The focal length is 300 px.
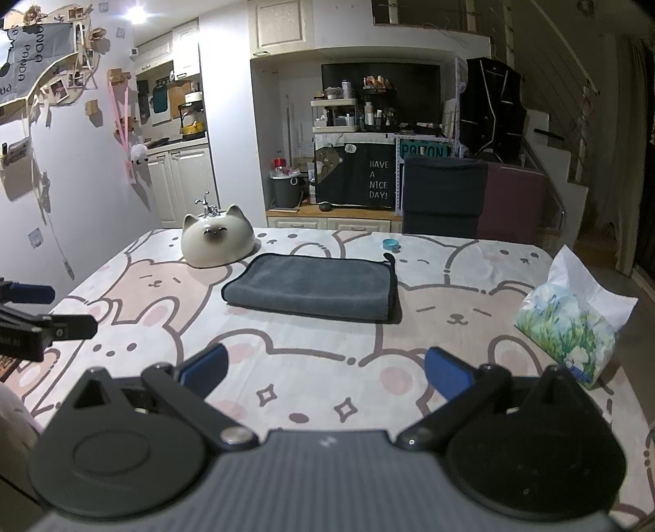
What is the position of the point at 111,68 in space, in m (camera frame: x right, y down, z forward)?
(-0.888, -0.862, 0.777)

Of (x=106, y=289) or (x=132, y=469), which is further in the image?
(x=106, y=289)

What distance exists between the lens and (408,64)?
1904 millimetres

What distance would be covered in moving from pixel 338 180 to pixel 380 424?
7.012 ft

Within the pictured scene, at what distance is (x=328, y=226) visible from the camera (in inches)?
93.13

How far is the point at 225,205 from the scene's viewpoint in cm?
246.2

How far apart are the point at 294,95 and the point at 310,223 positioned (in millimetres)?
1145

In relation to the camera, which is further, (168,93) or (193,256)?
(168,93)

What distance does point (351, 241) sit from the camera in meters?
0.725

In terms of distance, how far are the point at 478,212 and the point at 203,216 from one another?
1156mm

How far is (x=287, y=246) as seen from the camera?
718mm

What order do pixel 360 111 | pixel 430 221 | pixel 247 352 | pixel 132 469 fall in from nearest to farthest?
pixel 132 469 < pixel 247 352 < pixel 430 221 < pixel 360 111

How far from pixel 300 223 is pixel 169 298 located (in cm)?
191.8

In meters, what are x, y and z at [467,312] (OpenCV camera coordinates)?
(0.239, 0.059, 0.481)

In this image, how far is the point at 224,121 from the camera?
204.3 cm

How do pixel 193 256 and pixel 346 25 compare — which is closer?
pixel 193 256

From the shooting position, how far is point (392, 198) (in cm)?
221.9

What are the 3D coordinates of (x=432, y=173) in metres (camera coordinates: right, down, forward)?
(0.442, -0.447, 1.188)

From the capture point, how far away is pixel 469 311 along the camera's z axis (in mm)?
483

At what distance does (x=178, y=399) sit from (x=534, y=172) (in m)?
2.168

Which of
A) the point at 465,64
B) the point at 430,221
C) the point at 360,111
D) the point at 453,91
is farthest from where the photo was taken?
the point at 360,111

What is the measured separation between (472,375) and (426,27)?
219.8 cm

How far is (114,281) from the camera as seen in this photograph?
623 millimetres
